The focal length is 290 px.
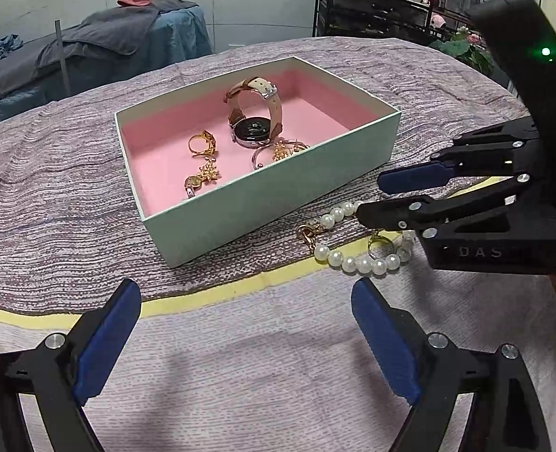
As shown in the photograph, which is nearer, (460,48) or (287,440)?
(287,440)

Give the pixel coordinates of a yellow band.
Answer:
(198,299)

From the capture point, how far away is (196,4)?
0.931 metres

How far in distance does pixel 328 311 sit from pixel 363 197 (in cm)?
9.4

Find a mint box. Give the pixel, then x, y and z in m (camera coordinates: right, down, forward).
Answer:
[274, 202], at (-0.002, -0.015, 0.183)

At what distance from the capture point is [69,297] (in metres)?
0.148

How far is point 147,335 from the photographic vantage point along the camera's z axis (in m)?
0.141

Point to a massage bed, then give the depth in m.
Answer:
(81,47), 0.550 m

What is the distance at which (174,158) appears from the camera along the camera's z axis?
24.3 centimetres

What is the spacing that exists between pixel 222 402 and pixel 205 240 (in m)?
0.095

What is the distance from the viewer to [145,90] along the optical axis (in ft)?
1.112

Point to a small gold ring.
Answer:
(377,242)

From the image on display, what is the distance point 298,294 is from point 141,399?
104mm

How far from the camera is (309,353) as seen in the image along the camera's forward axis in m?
0.139

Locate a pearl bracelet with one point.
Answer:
[354, 261]

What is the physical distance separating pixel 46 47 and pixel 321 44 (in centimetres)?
83.0

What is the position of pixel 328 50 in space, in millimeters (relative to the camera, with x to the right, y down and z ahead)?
(91, -283, 409)

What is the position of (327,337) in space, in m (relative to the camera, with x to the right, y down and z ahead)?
(0.027, 0.059, 0.144)

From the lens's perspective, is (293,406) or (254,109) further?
(254,109)

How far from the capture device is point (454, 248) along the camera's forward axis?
0.103 meters

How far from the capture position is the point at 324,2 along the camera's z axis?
2.505 feet

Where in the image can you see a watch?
[253, 113]

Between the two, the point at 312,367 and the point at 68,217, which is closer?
the point at 312,367
